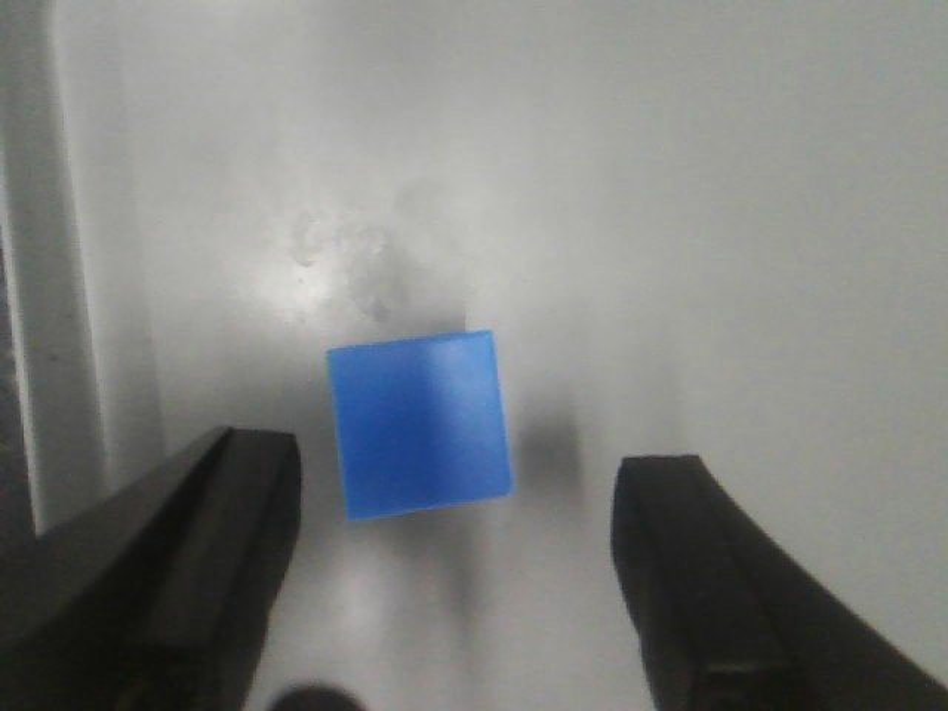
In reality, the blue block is 1.3 inches wide.
